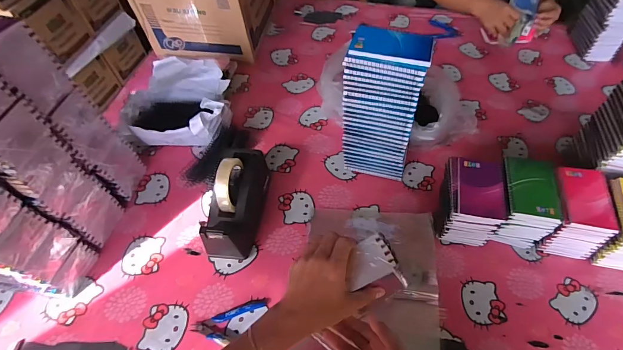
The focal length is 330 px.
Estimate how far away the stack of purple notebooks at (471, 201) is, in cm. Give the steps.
Edge pixels: (471, 160), (471, 246)
Physical span ≈ 16.5 cm
Span in the image = 246 - 160 = 86 px
Distance from the camera = focal length · physical span / span in the image = 330 · 16.5 / 86 = 63.3 cm
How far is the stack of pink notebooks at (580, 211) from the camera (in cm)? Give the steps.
Edge pixels: (578, 169), (578, 259)
Physical span ≈ 17.5 cm
Span in the image = 259 - 169 = 90 px
Distance from the camera = focal length · physical span / span in the image = 330 · 17.5 / 90 = 64.2 cm
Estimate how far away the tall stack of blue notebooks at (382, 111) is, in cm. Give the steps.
Edge pixels: (395, 30), (362, 173)
Physical span ≈ 29.2 cm
Span in the image = √((395 - 362)² + (173 - 30)²) = 147 px
Distance from the camera = focal length · physical span / span in the image = 330 · 29.2 / 147 = 65.6 cm
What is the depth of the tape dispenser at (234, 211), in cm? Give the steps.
Edge pixels: (250, 149), (221, 258)
Physical span ≈ 21.6 cm
Span in the image = √((250 - 221)² + (258 - 149)²) = 113 px
Distance from the camera = focal length · physical span / span in the image = 330 · 21.6 / 113 = 63.1 cm
